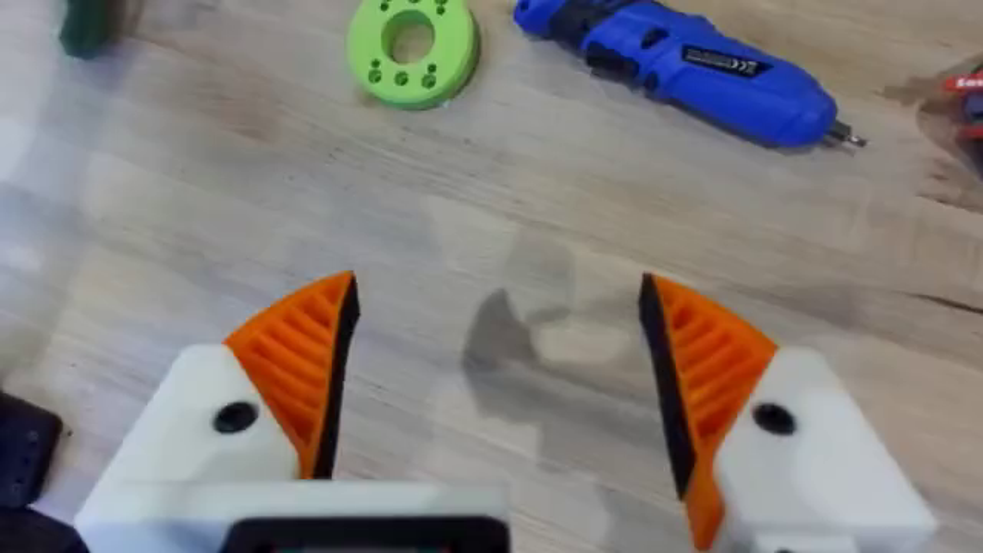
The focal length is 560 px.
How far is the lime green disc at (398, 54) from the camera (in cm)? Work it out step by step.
Real size ~ 8.8 cm
Edges: (349, 54), (476, 54)
Size in pixels = 476 - 349 = 127 px
Distance = focal length * real size / size in pixels = 560 * 8.8 / 127 = 38.8 cm
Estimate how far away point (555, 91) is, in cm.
38.4
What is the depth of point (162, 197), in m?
0.422
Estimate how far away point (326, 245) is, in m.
0.401
